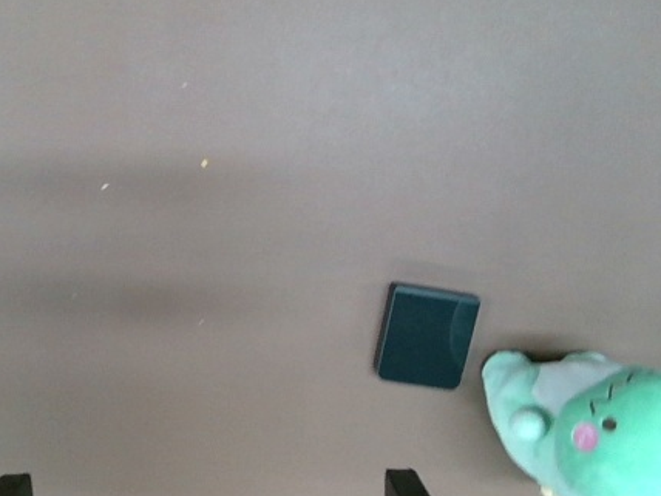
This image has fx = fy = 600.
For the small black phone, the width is 3 in.
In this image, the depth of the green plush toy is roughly 14 in.
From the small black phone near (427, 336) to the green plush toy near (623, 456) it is 7 in.
